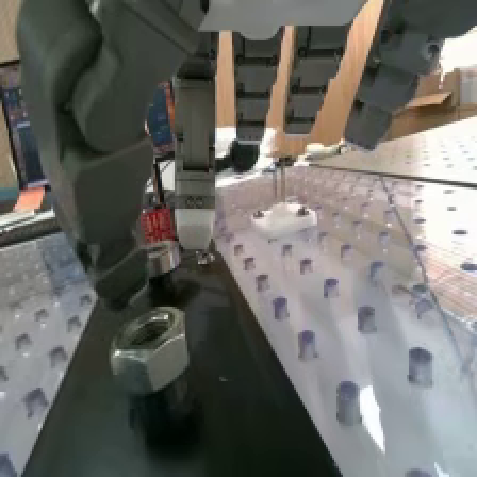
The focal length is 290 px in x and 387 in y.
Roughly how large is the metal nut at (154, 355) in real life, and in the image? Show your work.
Real size ~ 1.9 cm
Edges: (135, 319), (169, 381)
Size in the image = sqrt((169 - 135)**2 + (381 - 319)**2) = 71 px
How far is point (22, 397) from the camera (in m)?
0.11
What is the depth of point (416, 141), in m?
0.43
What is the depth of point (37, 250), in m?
0.33
